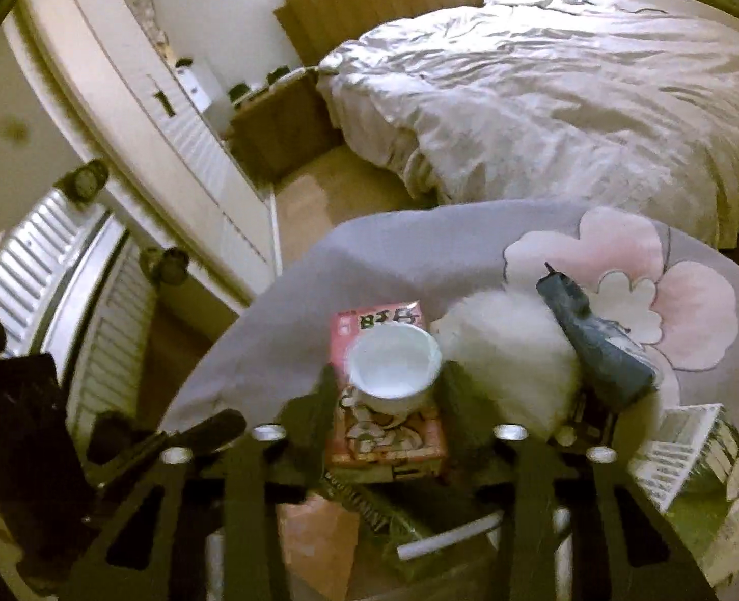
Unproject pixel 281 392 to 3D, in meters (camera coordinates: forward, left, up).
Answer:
(0.202, 0.060, -0.062)

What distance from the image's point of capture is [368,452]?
0.104m

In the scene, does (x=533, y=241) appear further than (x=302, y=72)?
No

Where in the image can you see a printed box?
(699, 458)

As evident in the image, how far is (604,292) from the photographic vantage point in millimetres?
145

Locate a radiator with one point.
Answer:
(31, 264)

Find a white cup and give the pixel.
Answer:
[393, 371]

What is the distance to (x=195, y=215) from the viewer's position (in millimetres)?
760

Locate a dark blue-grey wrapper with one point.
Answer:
(597, 346)

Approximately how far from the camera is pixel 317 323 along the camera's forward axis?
0.719 feet

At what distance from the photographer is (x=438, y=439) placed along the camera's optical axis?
103mm

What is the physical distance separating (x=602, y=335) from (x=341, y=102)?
1.427m

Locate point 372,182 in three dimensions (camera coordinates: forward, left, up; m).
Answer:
(1.309, -0.007, 0.515)

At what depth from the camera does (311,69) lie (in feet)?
4.649

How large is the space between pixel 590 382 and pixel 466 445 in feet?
0.223

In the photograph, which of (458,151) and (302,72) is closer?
(458,151)

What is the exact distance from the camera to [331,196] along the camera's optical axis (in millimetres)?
1390

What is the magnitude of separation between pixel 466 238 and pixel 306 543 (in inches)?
8.01

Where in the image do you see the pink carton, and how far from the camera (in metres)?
(383,438), 0.107 metres

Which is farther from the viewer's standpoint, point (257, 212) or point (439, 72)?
point (257, 212)

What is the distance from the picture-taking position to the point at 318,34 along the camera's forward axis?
140.7 cm

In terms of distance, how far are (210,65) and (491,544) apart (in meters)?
2.345
